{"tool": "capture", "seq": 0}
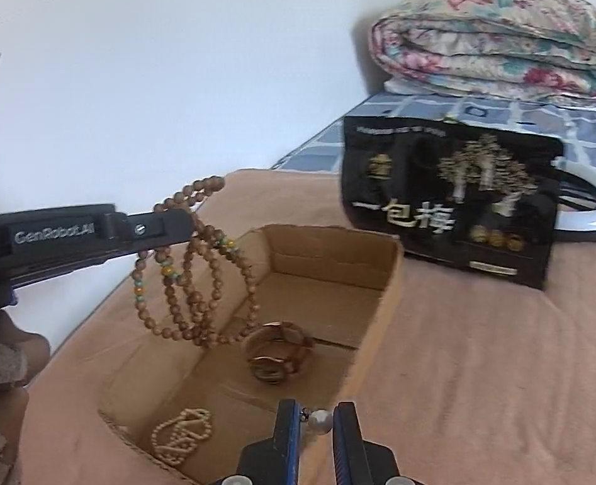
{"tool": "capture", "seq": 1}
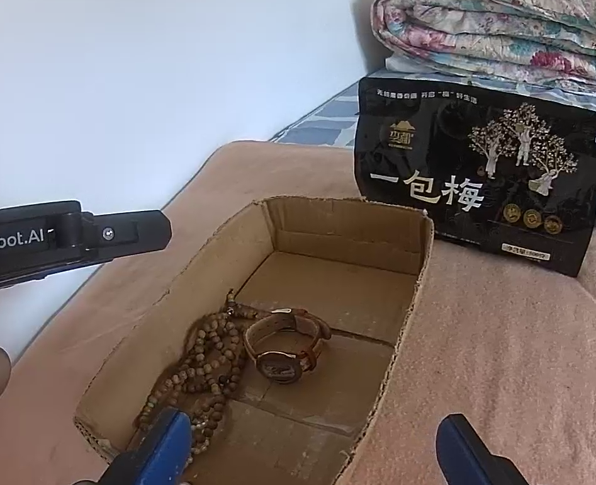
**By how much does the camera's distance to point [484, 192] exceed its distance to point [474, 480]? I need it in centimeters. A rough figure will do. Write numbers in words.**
twenty-five centimetres

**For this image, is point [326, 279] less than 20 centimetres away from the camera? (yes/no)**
no

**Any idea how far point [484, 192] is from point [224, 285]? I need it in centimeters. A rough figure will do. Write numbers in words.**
twenty-five centimetres

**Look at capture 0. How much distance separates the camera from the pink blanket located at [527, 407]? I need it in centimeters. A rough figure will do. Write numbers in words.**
twenty-four centimetres

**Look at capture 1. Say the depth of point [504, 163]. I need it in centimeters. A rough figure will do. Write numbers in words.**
thirty centimetres

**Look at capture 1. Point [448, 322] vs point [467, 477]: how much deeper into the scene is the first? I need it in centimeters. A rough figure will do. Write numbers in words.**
twenty centimetres

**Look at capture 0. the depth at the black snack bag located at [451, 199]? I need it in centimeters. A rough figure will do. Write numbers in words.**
thirty-seven centimetres

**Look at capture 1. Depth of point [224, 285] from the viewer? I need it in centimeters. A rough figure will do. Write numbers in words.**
thirty-four centimetres

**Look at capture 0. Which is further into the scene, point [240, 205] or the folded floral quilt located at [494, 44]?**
the folded floral quilt located at [494, 44]

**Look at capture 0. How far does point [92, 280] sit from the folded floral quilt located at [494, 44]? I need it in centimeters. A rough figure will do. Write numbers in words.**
one hundred seven centimetres

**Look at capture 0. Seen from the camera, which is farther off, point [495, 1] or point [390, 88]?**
point [390, 88]

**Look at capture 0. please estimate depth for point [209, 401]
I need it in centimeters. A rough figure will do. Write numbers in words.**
thirty-one centimetres

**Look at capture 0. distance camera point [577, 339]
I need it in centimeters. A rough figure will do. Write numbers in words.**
twenty-seven centimetres

